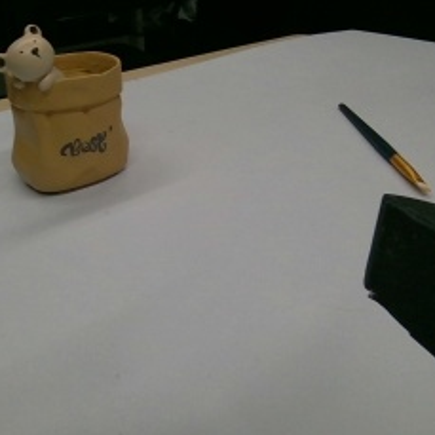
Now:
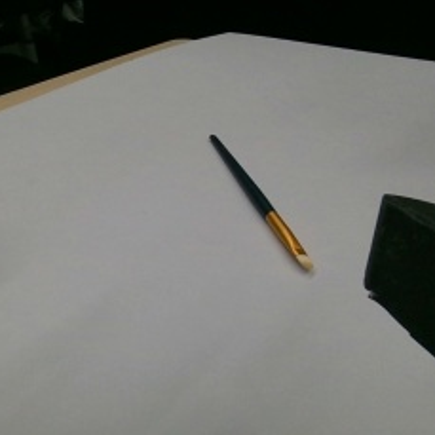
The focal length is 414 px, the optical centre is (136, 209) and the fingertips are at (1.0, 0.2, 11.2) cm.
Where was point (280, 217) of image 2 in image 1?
[403, 159]
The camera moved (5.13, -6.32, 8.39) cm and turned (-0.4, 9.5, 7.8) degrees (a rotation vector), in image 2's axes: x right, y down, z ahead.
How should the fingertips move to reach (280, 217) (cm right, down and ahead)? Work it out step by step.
Same point in image 1: (403, 159)
Lens distortion: small
Without the rotation = (403, 159) rotated by (0.4, -9.5, -7.8) degrees = (307, 132)
Disparity in y = 132 − 217 = -85 px
Pixels from centre = 132 − 209 = -77 px
Depth = (focal length × move down − pixels from centre × move ahead) / disparity = (414 × (-6.32) − (-77) × 8.39) / (-85) = (-2616.48 − (-646.03)) / (-85) = -1970.45 / (-85) = 23.2 cm
Right of the camera = (x − centre x) × depth / focal length = (280 − 136) × 23.2 / 414 = 8.1 cm
Down from the camera = (y − centre y) × depth / focal length = (217 − 209) × 23.2 / 414 = 0.4 cm
Offset = (right, down, depth) − fingertips = (8.1, 0.4, 23.2) − (1.0, 0.2, 11.2) = (7.1, 0.2, 12.0) cm
Between the fingers? no
